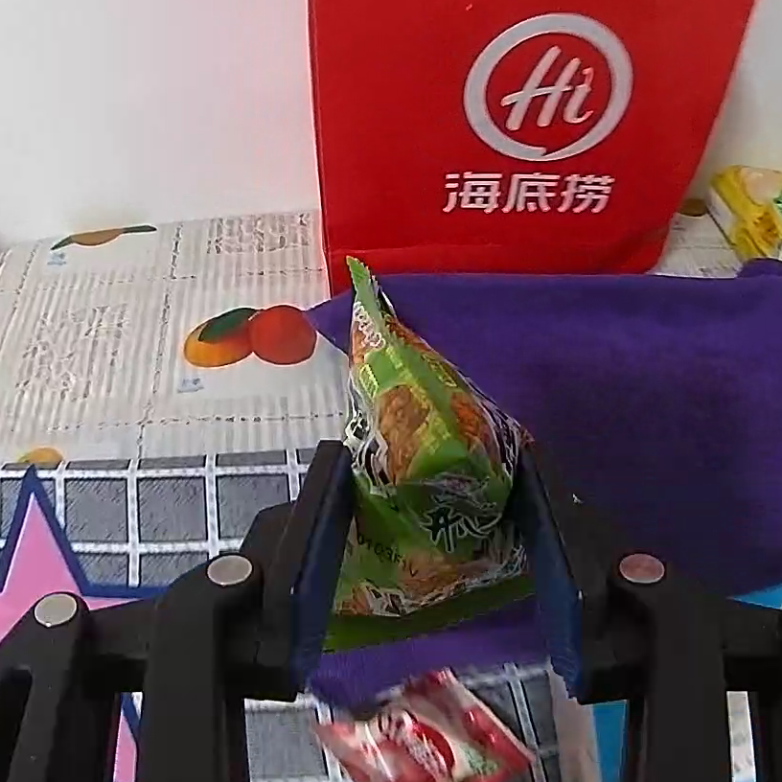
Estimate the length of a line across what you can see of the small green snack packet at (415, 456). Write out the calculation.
Physical size ≈ 3.0 cm
Opposite edges: (351, 453), (515, 462)
Apparent size = √((515 - 351)² + (462 - 453)²) = 164 px
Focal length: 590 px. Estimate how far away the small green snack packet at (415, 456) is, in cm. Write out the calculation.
Depth = focal length · physical size / apparent size = 590 · 3.0 / 164 = 10.8 cm
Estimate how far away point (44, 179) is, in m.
0.36
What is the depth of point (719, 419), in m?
0.33
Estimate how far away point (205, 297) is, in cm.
36.9
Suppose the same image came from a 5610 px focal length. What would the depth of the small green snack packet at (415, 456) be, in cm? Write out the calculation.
Depth = focal length · physical size / apparent size = 5610 · 3.0 / 164 = 102.6 cm
